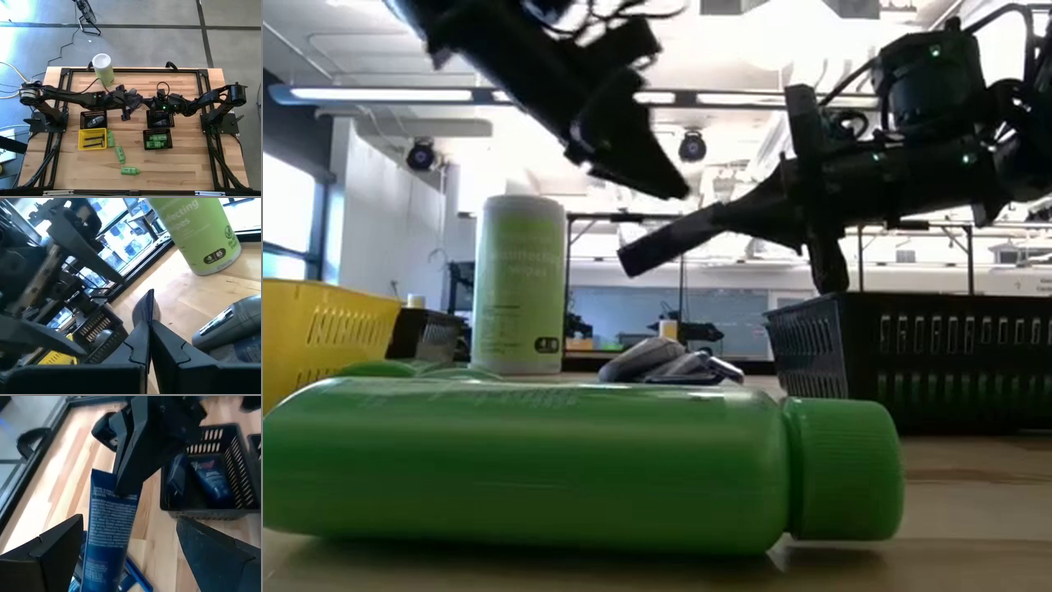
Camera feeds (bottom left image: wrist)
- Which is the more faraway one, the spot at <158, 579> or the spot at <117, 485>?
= spot at <158, 579>
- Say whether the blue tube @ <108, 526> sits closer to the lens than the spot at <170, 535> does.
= yes
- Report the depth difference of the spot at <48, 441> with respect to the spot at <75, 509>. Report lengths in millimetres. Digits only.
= 118
